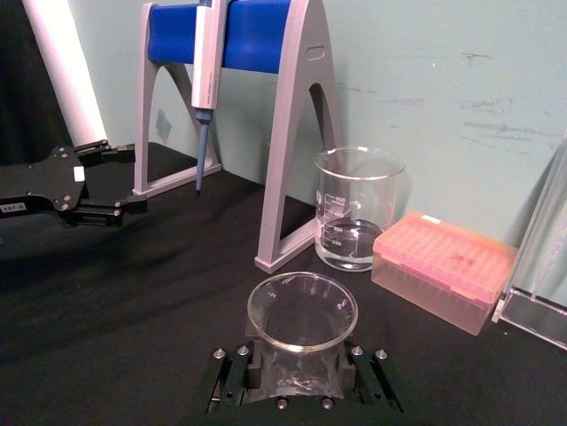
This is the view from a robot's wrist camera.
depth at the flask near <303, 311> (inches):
6.5
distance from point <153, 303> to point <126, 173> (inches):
14.5
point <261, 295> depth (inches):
6.3
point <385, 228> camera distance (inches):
14.8
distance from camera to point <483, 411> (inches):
9.9
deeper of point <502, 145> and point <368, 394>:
point <502, 145>
